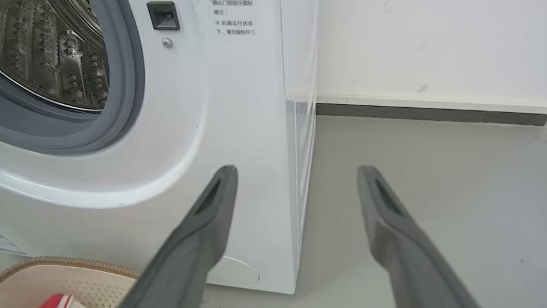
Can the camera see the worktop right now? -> No.
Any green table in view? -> No.
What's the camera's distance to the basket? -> 50.6 centimeters.
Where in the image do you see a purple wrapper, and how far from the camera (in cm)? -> There isn't a purple wrapper in this view.
